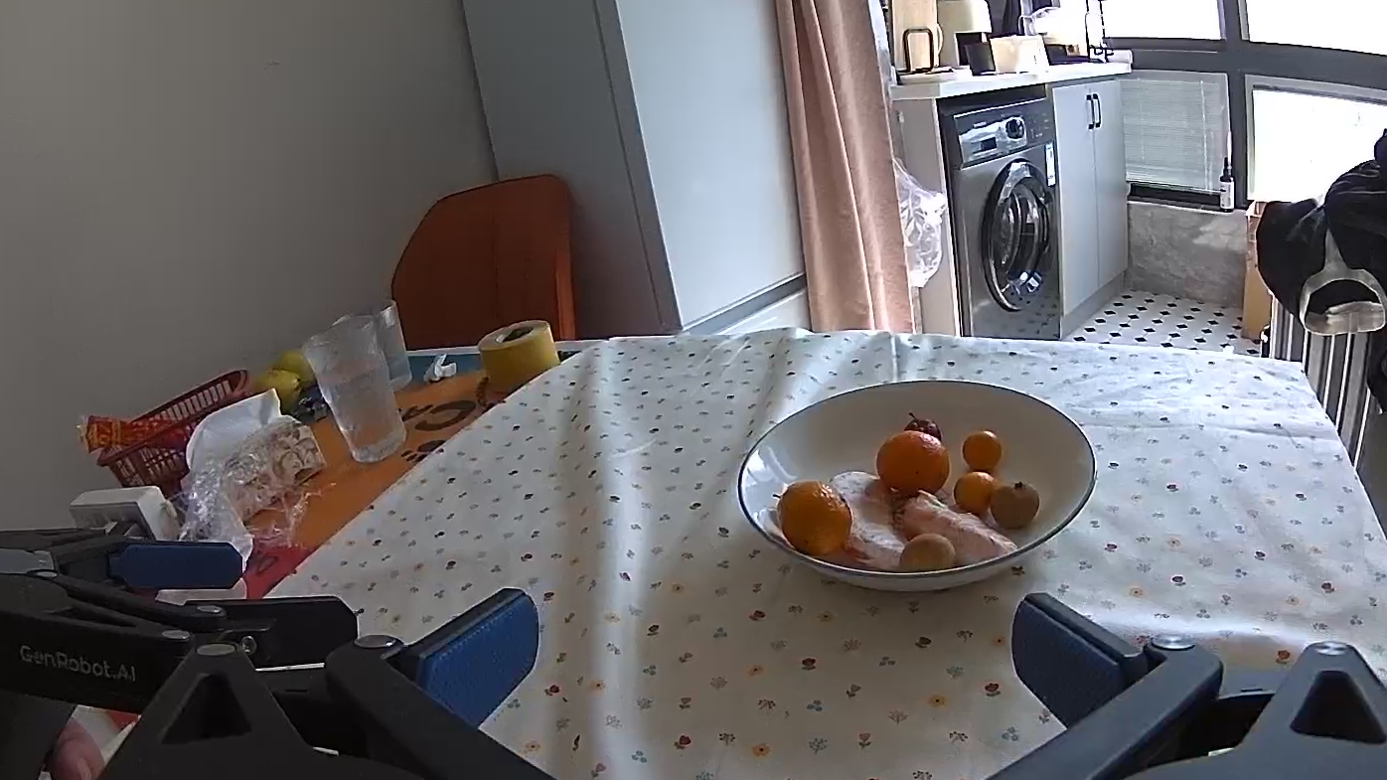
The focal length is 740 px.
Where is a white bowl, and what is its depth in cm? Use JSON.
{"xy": [830, 437], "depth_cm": 48.0}
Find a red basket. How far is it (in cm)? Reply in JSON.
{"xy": [156, 459], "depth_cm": 59.2}
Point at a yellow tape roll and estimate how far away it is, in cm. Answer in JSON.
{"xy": [515, 352], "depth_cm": 70.4}
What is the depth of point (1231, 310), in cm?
234.4
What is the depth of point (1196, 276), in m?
2.498
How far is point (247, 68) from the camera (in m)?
1.009
